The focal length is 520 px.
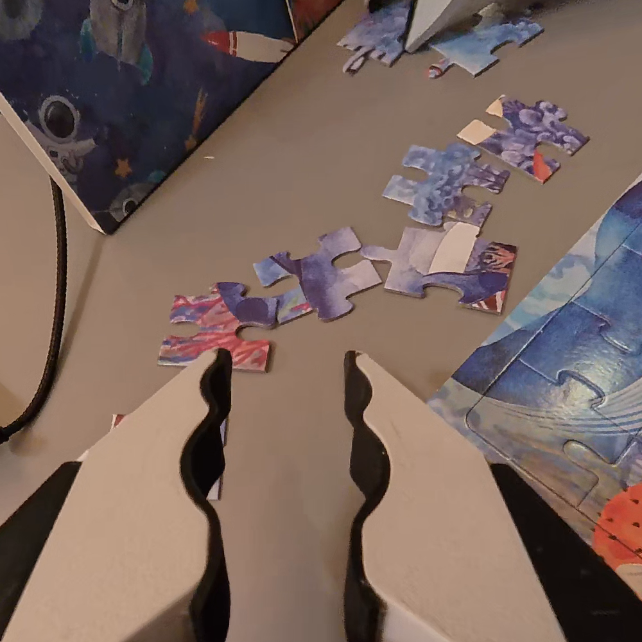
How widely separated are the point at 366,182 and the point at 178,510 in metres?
0.204

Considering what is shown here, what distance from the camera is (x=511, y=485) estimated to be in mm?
88

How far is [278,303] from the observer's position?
222 mm

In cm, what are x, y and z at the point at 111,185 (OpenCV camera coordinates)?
(-9.5, -5.7, 24.2)

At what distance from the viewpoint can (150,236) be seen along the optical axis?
24.9cm

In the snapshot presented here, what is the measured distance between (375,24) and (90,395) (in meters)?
0.245

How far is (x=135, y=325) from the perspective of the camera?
22.3 centimetres

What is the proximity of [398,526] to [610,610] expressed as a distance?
30mm

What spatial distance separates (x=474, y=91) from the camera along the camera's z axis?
280mm

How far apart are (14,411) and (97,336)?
0.150ft

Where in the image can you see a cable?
(60, 298)

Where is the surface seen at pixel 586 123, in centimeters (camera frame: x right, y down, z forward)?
(11.9, -8.5, 26.2)

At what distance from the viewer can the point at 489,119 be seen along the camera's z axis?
0.269m

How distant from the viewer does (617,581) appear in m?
0.070

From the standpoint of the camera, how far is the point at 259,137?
0.277m
